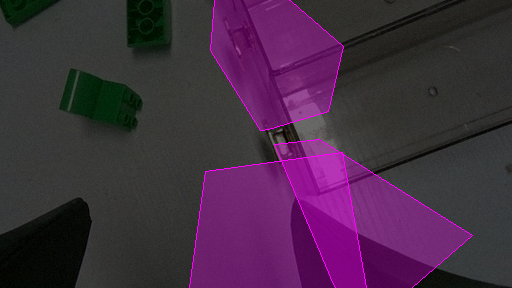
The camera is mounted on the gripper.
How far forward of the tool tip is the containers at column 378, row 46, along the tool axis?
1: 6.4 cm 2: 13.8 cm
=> 2: 13.8 cm
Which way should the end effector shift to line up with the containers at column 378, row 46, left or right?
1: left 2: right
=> 2: right
